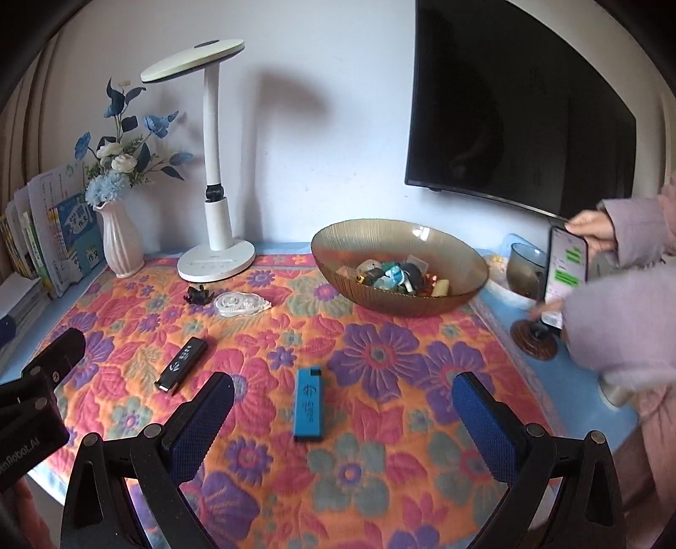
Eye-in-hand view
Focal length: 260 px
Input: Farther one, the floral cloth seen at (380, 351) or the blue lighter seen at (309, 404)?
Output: the floral cloth
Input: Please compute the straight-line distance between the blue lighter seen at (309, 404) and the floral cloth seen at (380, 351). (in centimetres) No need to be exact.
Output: approx. 11cm
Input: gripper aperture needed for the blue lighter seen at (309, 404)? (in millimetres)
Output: approx. 25mm
